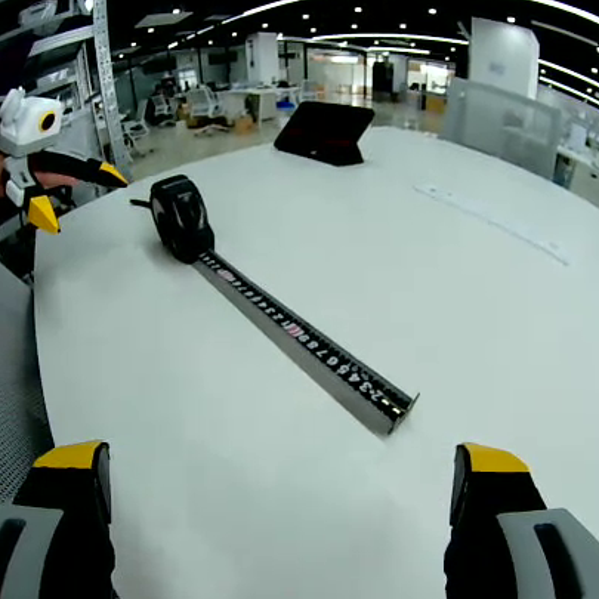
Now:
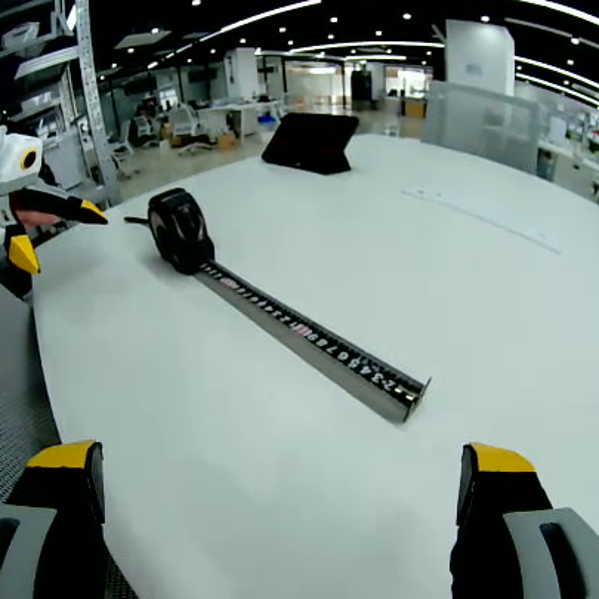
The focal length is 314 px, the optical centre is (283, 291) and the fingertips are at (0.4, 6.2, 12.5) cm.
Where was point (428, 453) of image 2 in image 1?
[411, 469]
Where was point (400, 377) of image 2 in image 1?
[389, 388]
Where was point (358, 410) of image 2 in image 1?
[345, 418]
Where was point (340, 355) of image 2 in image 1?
[330, 360]
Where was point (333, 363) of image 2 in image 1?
[322, 367]
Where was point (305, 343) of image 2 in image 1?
[296, 345]
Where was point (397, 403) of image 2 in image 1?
[383, 415]
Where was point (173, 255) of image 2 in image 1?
[173, 242]
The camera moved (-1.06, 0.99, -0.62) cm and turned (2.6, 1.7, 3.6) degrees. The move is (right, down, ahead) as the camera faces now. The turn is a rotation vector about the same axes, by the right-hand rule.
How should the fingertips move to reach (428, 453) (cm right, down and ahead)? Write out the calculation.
Same point in image 1: (411, 469)
Lens distortion: too large to triangulate
Depth by eye ≈ 15.4 cm
Right of the camera ≈ 8.6 cm
Down from the camera ≈ 9.6 cm
From the fingertips = (right, down, depth) - fingertips = (8.6, 9.6, 15.4) - (0.4, 6.2, 12.5) = (8.2, 3.4, 2.9) cm
Would the fingertips close on that exact spot? no
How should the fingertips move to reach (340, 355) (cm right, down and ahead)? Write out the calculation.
Same point in image 1: (330, 360)
Lens distortion: small
Without the rotation = (330, 360) rotated by (-2.6, -1.7, -3.6) degrees = (326, 372)
Parallax in y = 372 - 355 = 17 px
Pixels from centre = 372 - 291 = 81 px
Depth = (focal length * move down - pixels from centre * move ahead) / parallax = (314 * 0.99 - 81 * (-0.62)) / 17 = (310.86 - (-50.22)) / 17 = 361.08 / 17 = 21.2 cm
Right of the camera ≈ 4.0 cm
Down from the camera ≈ 4.5 cm
From the fingertips = (right, down, depth) - fingertips = (4.0, 4.5, 21.2) - (0.4, 6.2, 12.5) = (3.6, -1.7, 8.7) cm
Would the fingertips close on that exact spot? no
